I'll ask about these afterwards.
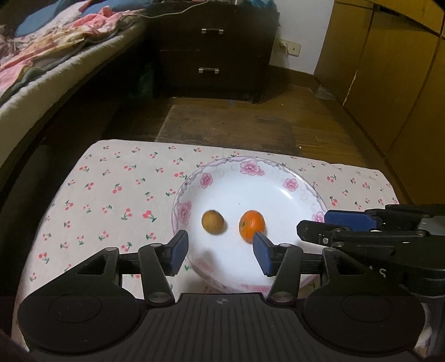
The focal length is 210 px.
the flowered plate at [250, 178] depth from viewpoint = 28.9 cm
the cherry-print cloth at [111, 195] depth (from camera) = 26.0 cm
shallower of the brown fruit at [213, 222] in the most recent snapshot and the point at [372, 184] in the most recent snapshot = The brown fruit at [213, 222] in the most recent snapshot
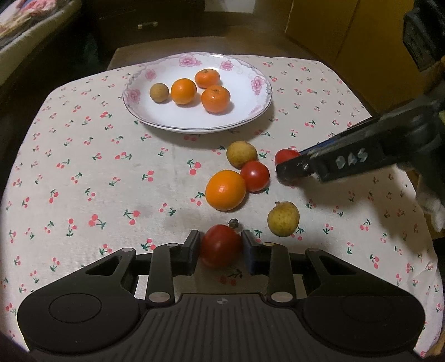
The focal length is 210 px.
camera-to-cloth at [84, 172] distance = 19.4 cm
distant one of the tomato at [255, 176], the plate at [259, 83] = The plate
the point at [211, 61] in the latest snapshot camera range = 28.5 cm
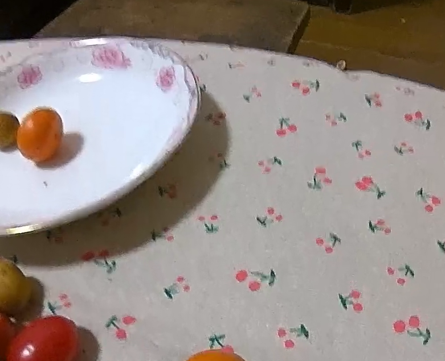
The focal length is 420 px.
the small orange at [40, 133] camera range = 24.8 cm
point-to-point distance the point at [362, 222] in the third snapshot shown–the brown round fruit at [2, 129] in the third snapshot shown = 23.8 cm
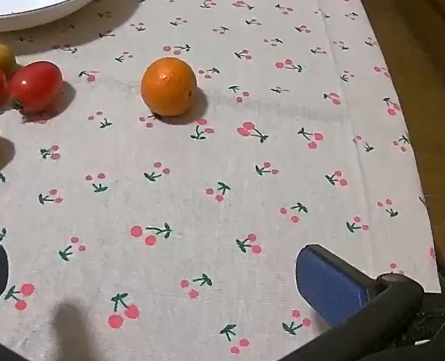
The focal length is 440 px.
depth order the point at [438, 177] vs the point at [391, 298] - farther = The point at [438, 177]
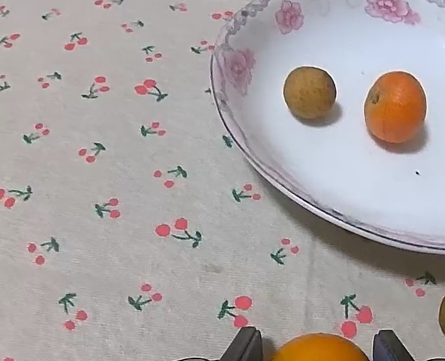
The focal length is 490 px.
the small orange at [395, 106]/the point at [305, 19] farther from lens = The point at [305, 19]
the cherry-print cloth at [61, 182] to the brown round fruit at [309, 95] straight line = 12.3 cm
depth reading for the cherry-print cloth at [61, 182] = 22.2 cm
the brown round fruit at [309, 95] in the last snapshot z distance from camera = 22.7 cm
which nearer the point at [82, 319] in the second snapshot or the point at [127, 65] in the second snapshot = The point at [82, 319] in the second snapshot
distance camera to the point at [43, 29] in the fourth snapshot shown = 31.1 cm
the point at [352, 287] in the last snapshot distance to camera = 19.3 cm
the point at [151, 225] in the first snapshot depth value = 24.2 cm
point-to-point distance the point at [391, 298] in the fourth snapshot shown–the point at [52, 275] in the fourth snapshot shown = 15.7 cm
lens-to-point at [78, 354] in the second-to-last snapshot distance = 17.1 cm
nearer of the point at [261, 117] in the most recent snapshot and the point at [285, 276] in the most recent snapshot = The point at [285, 276] in the most recent snapshot
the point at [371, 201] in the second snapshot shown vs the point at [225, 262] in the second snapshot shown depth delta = 7.3 cm
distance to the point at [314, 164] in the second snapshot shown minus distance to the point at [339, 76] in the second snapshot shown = -57.1 cm
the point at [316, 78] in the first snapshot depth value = 119.5 cm
